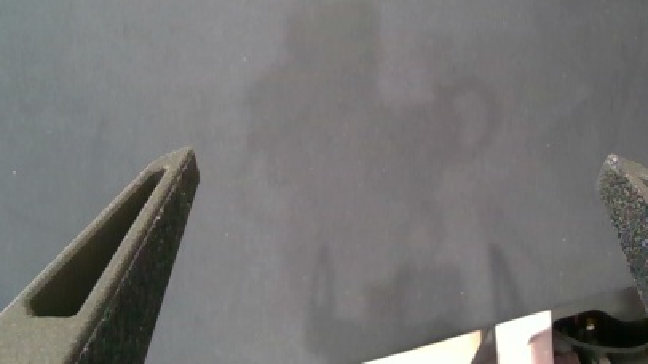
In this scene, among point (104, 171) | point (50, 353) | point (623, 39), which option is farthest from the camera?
point (104, 171)

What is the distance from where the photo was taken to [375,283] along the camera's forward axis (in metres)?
0.324

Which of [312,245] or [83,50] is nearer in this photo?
[312,245]

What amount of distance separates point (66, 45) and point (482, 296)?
328 mm

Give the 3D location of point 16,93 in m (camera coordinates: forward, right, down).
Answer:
(0.373, -0.214, -0.062)

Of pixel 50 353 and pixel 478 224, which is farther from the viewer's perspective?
pixel 478 224

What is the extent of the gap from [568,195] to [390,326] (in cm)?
13.7

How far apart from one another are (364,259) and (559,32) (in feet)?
0.623

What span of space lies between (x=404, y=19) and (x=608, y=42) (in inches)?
5.10

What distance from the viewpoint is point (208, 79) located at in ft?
1.160

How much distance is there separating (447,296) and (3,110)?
12.91 inches

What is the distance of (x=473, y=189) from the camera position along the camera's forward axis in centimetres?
32.0

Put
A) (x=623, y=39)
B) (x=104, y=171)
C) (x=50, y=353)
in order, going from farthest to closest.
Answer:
(x=104, y=171)
(x=623, y=39)
(x=50, y=353)

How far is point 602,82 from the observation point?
0.313 metres

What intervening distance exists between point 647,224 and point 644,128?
0.249 metres

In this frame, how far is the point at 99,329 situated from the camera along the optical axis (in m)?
0.078

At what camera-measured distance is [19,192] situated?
366 millimetres

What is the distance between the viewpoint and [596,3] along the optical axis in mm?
317

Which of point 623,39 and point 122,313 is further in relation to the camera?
point 623,39

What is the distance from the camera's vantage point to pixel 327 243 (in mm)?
331

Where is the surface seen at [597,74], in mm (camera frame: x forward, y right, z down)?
(314, 172, -68)

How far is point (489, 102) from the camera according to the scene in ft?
1.060

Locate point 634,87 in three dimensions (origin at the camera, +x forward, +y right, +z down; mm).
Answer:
(310, 194, -59)
